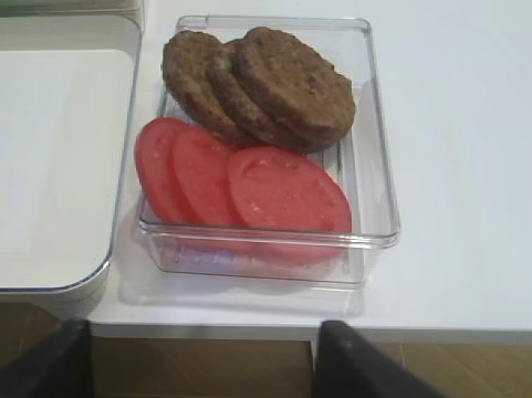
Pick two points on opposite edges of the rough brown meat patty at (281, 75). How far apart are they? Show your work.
Physical size ≈ 8.8 cm
Edge pixels: (239, 44), (350, 126)
Apparent size = √((350 - 239)² + (126 - 44)²) = 138 px
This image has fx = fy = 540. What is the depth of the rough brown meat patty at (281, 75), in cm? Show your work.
Distance = focal length × physical size / apparent size = 540 × 8.8 / 138 = 34.4 cm
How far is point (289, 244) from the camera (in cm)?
27.7
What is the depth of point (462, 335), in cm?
29.8
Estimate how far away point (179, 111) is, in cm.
36.1
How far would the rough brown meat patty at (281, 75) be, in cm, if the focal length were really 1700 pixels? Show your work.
Distance = focal length × physical size / apparent size = 1700 × 8.8 / 138 = 108.4 cm
